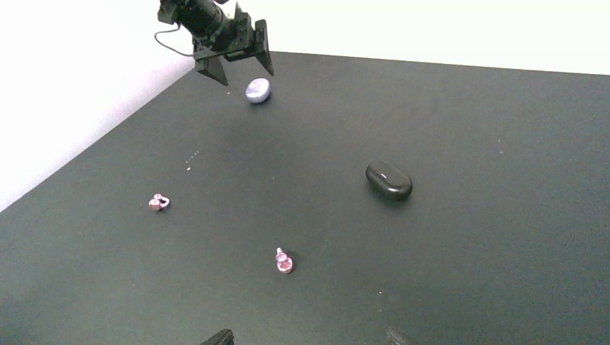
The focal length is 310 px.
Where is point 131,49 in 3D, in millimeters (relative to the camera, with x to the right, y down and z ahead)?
(-396, -291, 722)

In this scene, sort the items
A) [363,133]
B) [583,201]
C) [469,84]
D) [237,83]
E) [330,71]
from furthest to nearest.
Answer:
[237,83] > [330,71] > [469,84] > [363,133] > [583,201]

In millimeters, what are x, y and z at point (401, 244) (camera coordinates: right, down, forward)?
(111, 79, 347)

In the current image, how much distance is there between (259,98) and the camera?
0.60 m

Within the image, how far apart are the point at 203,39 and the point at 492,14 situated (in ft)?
1.54

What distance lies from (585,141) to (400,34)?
357 millimetres

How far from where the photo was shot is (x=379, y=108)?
0.53 m

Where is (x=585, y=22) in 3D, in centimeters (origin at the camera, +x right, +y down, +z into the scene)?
(42.3, -22.5, 46.0)

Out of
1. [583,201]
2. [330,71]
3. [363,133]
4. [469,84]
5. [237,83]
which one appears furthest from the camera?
[237,83]

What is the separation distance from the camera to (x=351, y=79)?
0.61 m

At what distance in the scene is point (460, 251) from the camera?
0.33m

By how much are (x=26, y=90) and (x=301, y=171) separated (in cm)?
54.6

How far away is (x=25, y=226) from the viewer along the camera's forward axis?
1.622ft

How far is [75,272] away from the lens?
1.345 feet

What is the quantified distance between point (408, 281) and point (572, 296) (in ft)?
0.46

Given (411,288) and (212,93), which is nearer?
(411,288)

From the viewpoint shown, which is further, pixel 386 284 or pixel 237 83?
pixel 237 83

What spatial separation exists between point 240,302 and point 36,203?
0.45 metres

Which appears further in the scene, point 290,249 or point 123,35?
point 123,35

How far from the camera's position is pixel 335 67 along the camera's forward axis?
0.66 metres

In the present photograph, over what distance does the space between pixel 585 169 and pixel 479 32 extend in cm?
29.4

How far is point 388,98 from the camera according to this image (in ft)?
1.78

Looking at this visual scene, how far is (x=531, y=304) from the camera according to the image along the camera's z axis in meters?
0.28
